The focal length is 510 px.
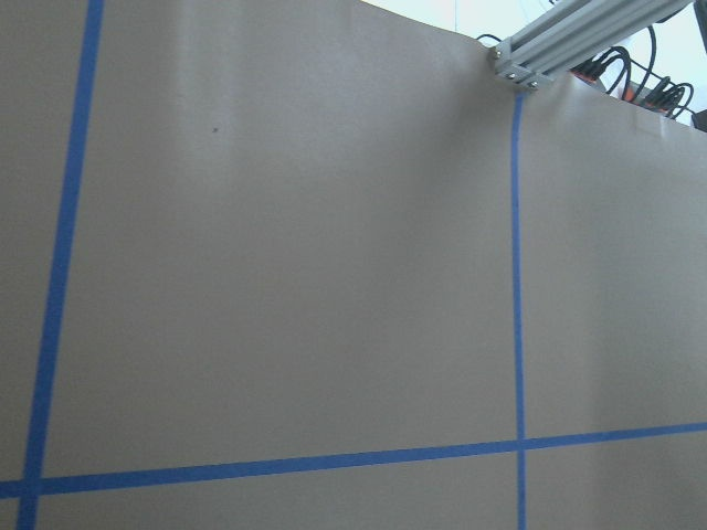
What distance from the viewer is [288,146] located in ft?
1.358

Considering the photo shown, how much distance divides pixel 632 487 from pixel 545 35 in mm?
484

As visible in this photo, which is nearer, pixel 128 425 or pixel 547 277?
pixel 128 425

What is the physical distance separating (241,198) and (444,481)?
0.295 m

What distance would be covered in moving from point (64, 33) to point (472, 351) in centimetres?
40.9

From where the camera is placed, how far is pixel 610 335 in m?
0.572

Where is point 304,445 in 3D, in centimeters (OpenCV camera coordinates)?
(-3.7, 13.6, 39.0)

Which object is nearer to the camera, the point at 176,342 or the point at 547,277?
the point at 176,342

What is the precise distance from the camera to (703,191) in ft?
2.290

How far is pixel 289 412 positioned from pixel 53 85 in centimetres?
28.0

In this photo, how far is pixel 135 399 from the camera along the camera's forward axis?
1.113ft

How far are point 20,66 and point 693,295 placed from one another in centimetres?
75.0

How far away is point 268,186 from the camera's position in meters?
0.402

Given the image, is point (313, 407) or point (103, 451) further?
point (313, 407)

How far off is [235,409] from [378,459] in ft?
0.420

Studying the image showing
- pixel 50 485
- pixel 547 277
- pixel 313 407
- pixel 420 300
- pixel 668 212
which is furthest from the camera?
pixel 668 212

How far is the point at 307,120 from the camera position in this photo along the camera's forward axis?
1.394 feet

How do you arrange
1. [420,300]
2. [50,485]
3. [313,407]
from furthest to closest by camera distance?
[420,300]
[313,407]
[50,485]

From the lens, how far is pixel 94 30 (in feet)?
1.165

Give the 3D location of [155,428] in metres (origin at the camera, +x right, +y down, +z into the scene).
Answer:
(-0.133, 0.108, 0.343)

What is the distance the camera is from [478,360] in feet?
1.572

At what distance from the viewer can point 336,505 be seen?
39.6cm

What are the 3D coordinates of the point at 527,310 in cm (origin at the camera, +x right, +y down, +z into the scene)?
(17.5, 4.4, 51.7)
